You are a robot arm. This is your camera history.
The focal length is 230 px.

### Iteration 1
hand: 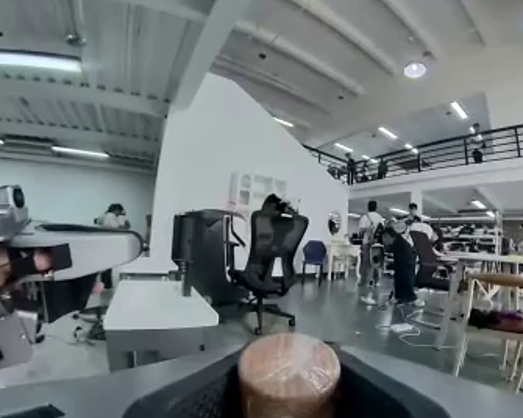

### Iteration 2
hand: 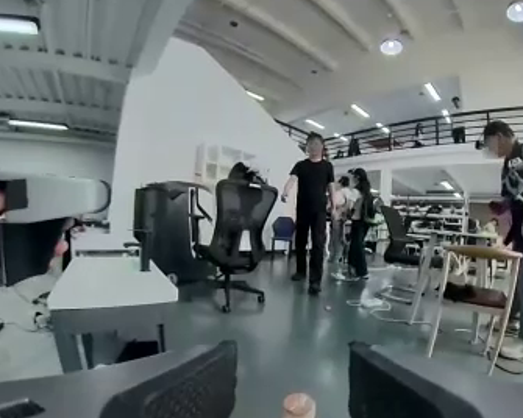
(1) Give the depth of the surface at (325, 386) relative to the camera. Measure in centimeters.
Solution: roughly 91 centimetres
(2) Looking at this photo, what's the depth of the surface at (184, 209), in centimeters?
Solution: roughly 244 centimetres
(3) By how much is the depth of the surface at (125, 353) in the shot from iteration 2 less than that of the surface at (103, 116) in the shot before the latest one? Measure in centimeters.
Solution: 272 centimetres
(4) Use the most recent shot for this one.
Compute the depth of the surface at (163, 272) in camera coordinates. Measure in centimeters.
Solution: roughly 230 centimetres
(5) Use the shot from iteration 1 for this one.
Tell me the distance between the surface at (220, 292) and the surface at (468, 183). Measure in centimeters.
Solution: roughly 581 centimetres
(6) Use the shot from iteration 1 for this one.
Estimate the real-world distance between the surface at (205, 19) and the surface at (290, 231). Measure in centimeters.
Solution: roughly 184 centimetres
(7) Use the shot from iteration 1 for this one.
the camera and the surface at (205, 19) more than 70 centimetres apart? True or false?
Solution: true
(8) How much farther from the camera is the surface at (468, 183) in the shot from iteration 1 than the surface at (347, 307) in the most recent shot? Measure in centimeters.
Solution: 232 centimetres
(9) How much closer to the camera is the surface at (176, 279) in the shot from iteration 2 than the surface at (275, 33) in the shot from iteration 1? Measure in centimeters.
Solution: 315 centimetres
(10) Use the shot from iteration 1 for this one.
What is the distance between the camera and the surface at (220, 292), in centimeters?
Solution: roughly 255 centimetres
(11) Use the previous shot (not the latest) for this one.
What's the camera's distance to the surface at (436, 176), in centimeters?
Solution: roughly 498 centimetres
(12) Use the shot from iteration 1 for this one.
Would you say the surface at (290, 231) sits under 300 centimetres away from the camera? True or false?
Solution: true
